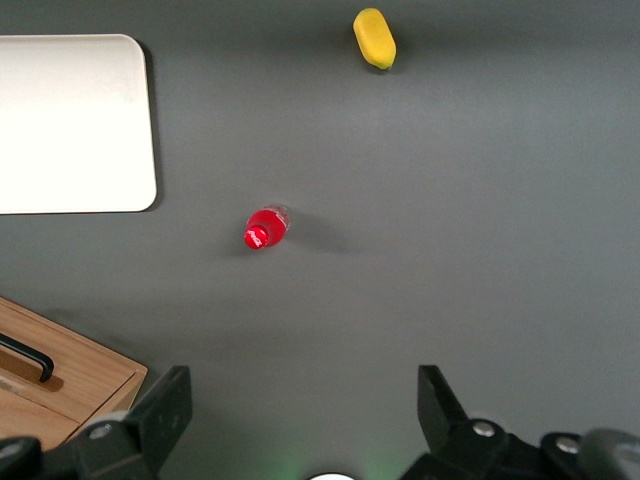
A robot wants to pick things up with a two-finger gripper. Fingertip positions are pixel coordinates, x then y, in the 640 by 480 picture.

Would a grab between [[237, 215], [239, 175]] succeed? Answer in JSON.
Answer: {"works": false, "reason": "misses"}

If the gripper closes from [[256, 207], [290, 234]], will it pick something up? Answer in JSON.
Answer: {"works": false, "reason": "slips"}

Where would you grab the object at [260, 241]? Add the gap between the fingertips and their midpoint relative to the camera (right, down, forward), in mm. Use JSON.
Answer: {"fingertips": [[247, 217], [280, 245]], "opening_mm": 54, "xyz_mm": [-76, -11, 489]}

